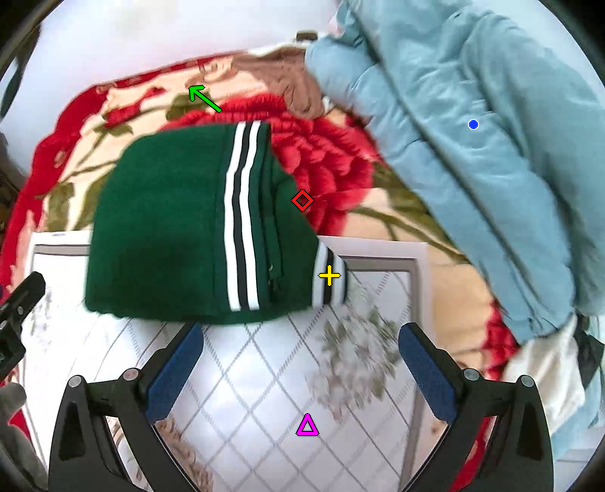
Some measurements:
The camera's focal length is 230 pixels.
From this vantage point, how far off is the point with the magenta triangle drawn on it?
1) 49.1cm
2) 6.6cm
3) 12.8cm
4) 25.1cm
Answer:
4)
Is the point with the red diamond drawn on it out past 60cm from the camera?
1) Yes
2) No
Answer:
2)
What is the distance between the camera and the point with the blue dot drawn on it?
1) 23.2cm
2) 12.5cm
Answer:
1)
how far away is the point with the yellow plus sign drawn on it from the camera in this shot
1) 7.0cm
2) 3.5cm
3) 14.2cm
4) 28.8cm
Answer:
4)
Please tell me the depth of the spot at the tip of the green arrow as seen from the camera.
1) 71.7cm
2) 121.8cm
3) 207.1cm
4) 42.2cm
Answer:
4)
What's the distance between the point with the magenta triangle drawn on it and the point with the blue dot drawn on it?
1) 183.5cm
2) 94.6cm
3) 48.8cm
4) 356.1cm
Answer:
3)
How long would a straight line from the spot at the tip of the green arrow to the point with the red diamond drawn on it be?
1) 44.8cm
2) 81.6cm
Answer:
1)
